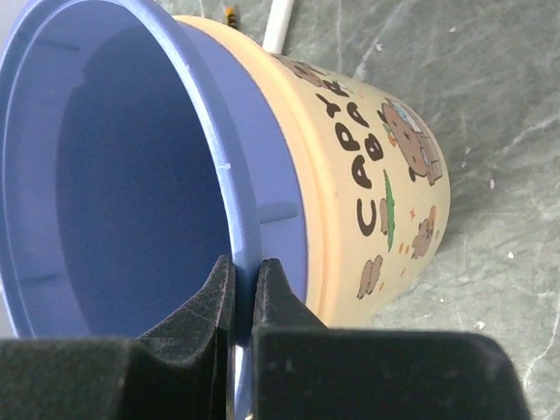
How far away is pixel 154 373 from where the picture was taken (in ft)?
0.131

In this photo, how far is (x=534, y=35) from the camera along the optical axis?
366 mm

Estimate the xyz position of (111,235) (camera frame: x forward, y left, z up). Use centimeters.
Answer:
(31.8, 13.0, -1.9)

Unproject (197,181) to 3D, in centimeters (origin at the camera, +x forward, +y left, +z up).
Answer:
(33.4, 6.6, 2.3)

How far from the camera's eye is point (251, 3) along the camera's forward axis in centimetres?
57.2

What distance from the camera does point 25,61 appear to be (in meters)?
0.231

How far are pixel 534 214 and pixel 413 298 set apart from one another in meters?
0.142

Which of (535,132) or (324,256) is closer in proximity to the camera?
(324,256)

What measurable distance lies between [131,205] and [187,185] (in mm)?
46

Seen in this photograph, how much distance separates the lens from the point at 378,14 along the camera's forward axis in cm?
45.5

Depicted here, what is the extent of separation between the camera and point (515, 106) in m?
0.377

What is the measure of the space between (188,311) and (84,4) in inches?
6.80

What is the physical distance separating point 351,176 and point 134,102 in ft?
0.552

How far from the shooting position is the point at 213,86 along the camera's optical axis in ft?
0.476

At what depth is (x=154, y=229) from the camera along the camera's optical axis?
0.329 metres

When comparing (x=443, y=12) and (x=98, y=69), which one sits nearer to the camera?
(x=98, y=69)

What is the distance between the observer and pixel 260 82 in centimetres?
18.1

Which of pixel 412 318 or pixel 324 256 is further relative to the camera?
pixel 412 318

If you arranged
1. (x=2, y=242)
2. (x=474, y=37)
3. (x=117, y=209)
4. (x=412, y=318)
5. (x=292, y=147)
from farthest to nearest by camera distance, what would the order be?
(x=412, y=318)
(x=474, y=37)
(x=117, y=209)
(x=2, y=242)
(x=292, y=147)

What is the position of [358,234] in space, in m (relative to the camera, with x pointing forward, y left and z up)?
(0.197, -0.037, -0.011)

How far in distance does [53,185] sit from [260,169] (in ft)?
0.679

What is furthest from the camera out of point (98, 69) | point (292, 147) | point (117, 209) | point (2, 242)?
point (117, 209)

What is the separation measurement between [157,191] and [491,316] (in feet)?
1.063
